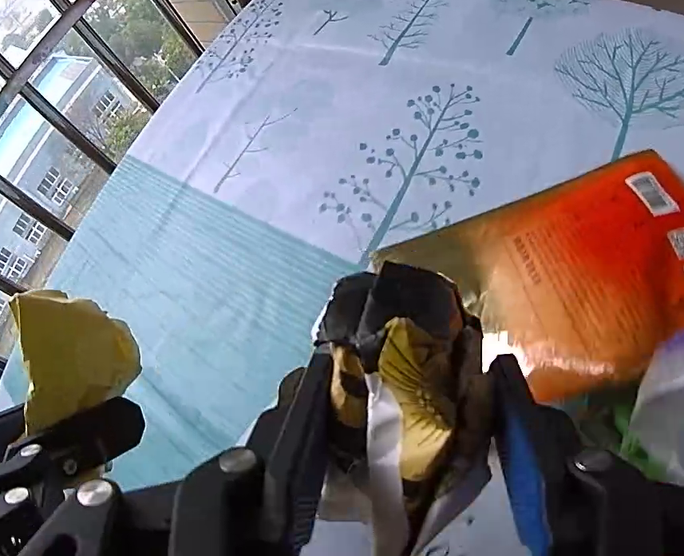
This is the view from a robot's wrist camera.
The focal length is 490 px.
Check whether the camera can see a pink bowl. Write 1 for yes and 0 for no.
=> 0
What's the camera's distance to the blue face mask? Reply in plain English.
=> I'd need a view that shows the blue face mask, and this one doesn't.
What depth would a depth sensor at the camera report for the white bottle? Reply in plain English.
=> I can't find the white bottle in this picture.
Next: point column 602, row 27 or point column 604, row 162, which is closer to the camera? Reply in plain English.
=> The closer one is point column 604, row 162.
